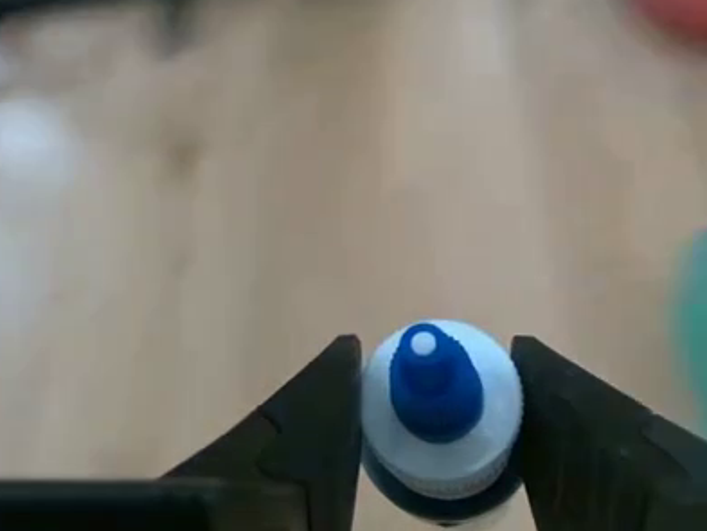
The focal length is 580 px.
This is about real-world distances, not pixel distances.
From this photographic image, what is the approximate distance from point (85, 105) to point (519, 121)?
0.351 m

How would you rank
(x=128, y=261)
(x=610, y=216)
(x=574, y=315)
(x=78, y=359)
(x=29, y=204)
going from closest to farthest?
1. (x=574, y=315)
2. (x=610, y=216)
3. (x=78, y=359)
4. (x=128, y=261)
5. (x=29, y=204)

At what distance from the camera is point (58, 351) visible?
388mm

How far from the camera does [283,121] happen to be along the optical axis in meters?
0.443

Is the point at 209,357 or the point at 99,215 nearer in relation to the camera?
the point at 209,357

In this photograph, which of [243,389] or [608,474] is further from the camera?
[243,389]

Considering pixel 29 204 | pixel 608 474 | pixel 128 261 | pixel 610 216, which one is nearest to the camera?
pixel 608 474

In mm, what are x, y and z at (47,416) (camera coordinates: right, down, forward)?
(-191, 95, 367)

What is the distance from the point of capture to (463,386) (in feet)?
0.265

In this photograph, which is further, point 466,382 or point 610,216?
point 610,216

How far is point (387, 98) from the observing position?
1.420ft

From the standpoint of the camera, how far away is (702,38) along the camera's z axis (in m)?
0.393

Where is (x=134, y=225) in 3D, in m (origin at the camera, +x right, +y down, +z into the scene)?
(-0.157, -0.028, 0.425)

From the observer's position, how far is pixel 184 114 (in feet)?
1.530

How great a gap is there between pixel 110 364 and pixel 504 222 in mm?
266

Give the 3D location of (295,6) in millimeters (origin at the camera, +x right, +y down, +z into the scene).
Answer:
(-48, -219, 501)

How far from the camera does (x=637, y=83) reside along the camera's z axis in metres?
0.394

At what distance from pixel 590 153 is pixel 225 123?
26.6 centimetres

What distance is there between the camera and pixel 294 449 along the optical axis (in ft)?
0.220

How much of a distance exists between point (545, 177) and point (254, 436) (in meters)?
0.344

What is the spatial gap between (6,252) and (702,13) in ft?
1.695

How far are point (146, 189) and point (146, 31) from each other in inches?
6.91

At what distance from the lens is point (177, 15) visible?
1.726 ft
